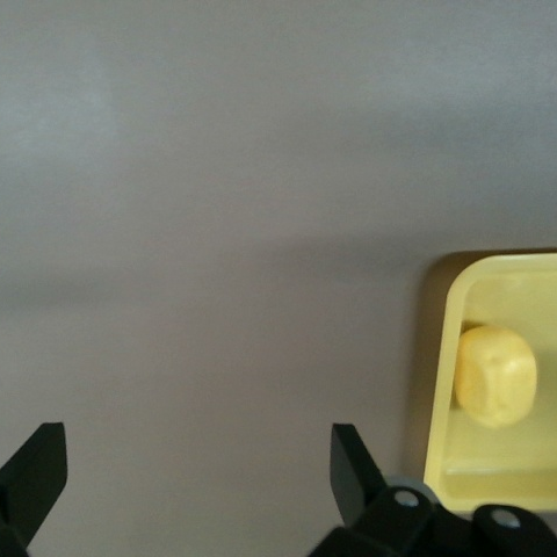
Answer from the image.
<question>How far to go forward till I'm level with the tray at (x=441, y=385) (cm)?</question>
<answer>23.2 centimetres</answer>
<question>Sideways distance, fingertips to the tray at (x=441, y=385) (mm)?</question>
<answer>201 millimetres right</answer>
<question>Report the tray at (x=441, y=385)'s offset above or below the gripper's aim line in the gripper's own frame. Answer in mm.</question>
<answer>50 millimetres down</answer>
